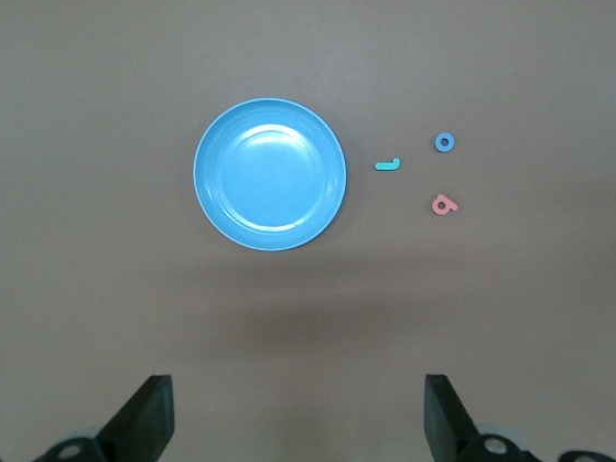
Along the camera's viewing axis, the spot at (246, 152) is 0.570 meters out.
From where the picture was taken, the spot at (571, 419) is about 0.625 meters away.
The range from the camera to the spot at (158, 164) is 0.582 meters.
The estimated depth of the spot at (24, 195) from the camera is 0.594 meters.
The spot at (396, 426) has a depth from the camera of 0.634 meters.
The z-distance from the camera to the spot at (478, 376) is 0.618 meters.
